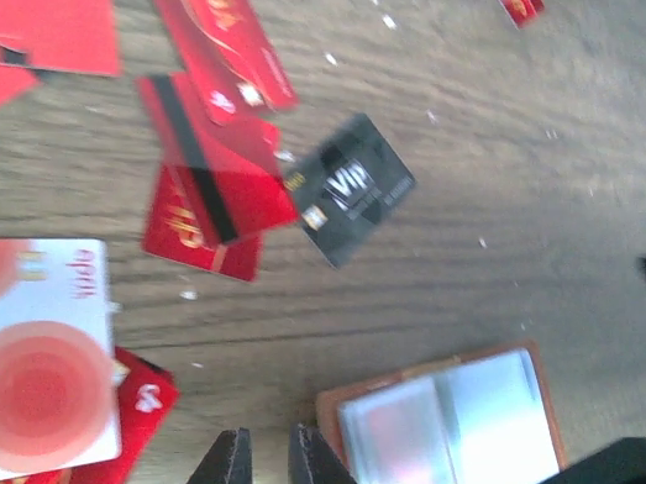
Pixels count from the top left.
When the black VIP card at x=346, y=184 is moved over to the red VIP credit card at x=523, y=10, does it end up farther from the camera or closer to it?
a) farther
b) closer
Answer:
a) farther
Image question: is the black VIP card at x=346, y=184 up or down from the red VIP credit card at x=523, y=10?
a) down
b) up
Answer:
a) down
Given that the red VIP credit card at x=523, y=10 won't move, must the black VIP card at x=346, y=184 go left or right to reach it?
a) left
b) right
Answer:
b) right
